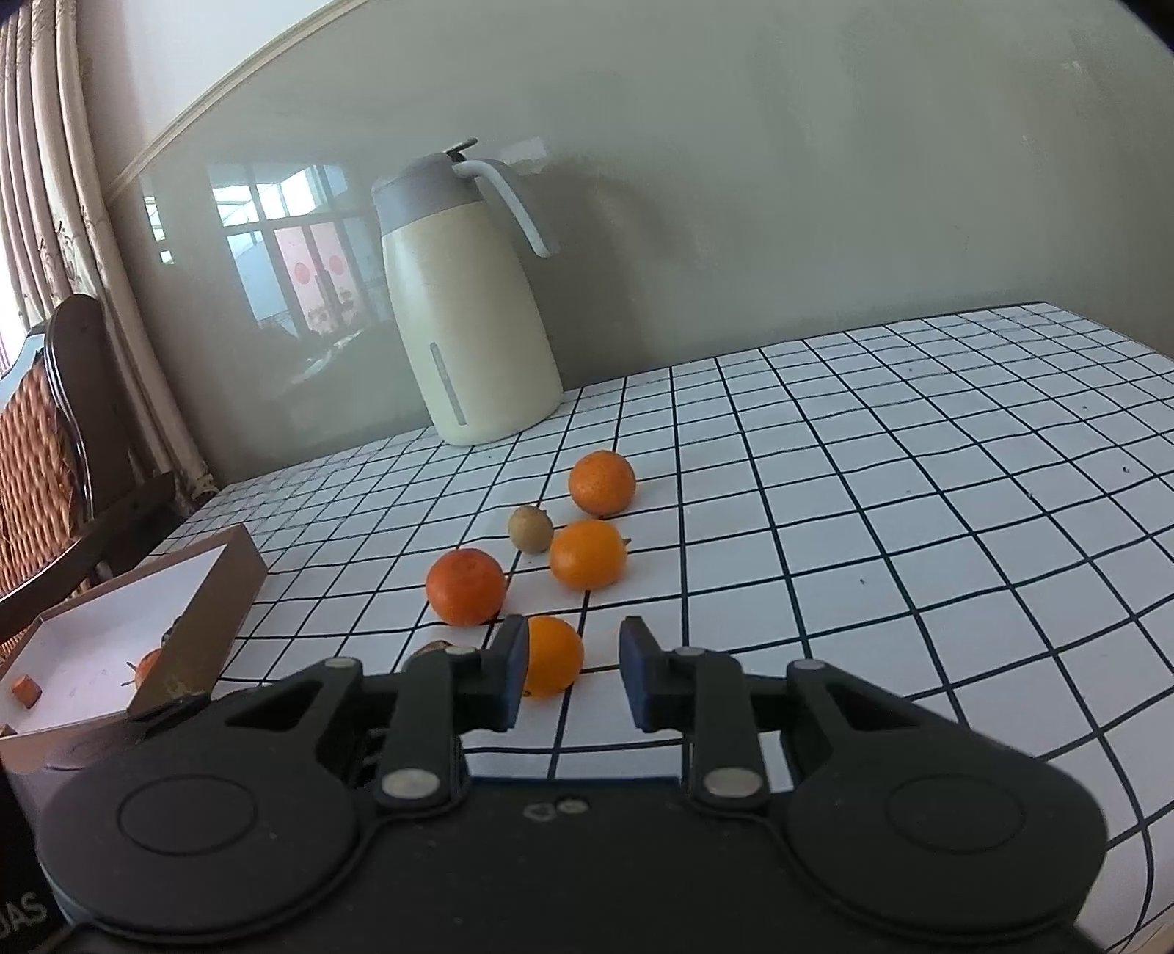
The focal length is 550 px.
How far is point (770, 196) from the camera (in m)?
0.48
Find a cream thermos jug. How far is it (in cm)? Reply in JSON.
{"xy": [467, 312], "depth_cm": 45.1}
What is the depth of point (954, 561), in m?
0.20
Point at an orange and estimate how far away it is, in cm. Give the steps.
Position in the image: (601, 485)
Opposite edges: (584, 456), (621, 511)
Span in pixels = sqrt((621 - 584)^2 + (511 - 456)^2) = 66 px
Physical span: about 3.8 cm
Distance = focal length * physical span / span in pixels = 550 * 3.8 / 66 = 31.7 cm
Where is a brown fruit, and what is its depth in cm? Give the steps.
Position in the image: (532, 531)
Opposite edges: (530, 505), (530, 554)
Span in pixels = 554 - 505 = 49 px
Physical span: about 2.7 cm
Distance = focal length * physical span / span in pixels = 550 * 2.7 / 49 = 30.3 cm
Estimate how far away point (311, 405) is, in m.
0.67
